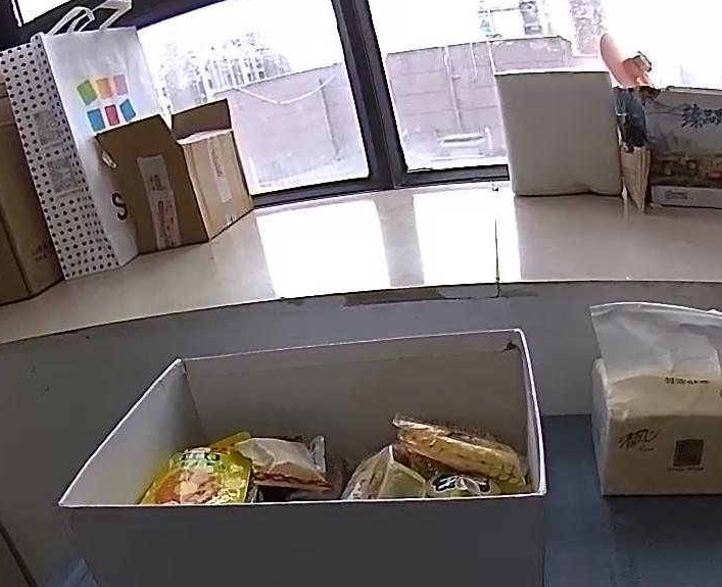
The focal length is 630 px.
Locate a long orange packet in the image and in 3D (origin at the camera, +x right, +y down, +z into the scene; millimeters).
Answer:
(456, 448), at (60, 92, 374)

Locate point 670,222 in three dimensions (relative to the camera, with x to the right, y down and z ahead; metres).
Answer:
(0.370, -0.108, 0.697)

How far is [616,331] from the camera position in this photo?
45.9 centimetres

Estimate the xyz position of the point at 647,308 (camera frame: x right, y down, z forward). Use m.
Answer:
(0.217, -0.001, 0.447)

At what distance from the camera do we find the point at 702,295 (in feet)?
1.670

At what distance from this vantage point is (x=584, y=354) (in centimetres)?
55.1

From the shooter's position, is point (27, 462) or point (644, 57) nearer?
point (27, 462)

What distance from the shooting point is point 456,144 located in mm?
1089

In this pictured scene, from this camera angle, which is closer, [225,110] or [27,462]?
[27,462]

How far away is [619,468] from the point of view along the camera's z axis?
432 mm

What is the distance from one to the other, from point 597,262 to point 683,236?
0.152 m

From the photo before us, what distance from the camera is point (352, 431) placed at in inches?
20.09

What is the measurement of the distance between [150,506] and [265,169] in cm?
91.5

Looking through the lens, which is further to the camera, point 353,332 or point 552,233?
point 552,233

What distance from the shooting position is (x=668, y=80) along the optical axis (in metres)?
0.964

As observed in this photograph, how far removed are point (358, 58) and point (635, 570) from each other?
90.4 cm

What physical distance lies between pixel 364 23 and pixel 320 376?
74.4 cm

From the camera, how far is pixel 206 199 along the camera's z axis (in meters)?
0.952
